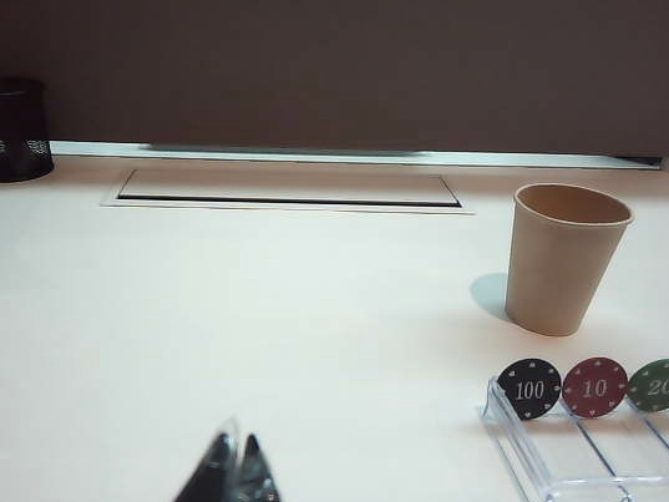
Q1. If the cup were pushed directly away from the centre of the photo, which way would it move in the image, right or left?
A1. right

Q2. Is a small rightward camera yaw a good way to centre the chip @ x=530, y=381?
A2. yes

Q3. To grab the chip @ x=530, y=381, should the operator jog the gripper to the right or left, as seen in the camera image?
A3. right

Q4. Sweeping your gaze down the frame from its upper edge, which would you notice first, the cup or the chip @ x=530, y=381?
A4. the cup

